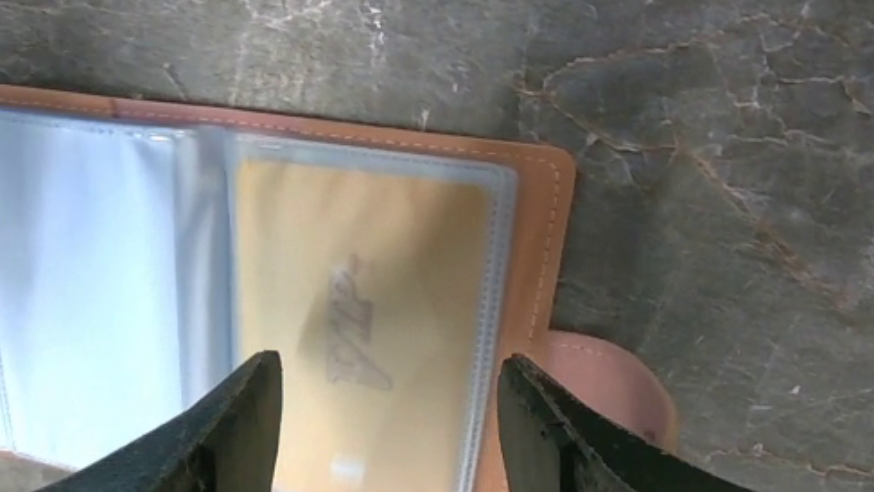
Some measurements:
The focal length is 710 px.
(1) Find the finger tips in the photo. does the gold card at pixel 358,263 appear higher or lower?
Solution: In the photo, the gold card at pixel 358,263 appears higher than the finger tips.
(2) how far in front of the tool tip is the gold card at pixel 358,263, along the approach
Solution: Ignoring sideways offset, the gold card at pixel 358,263 is ahead of the fingertips along the gripper's axis by 0.022 metres.
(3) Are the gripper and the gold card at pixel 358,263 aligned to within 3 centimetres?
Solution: Yes
